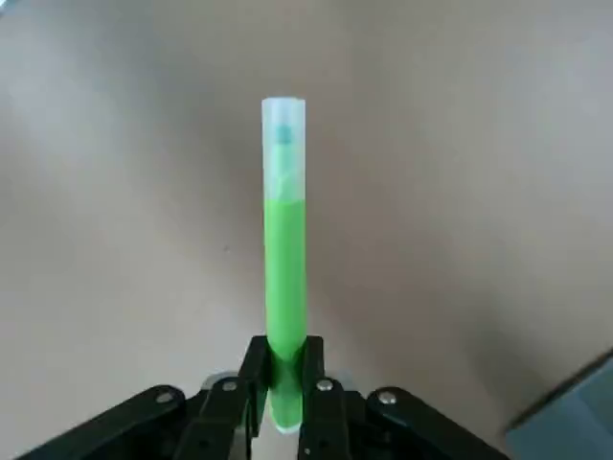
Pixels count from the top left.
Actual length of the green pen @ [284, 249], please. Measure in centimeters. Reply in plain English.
Approximately 12.4 cm.
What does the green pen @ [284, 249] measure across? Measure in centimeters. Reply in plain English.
It's about 1.5 cm across.
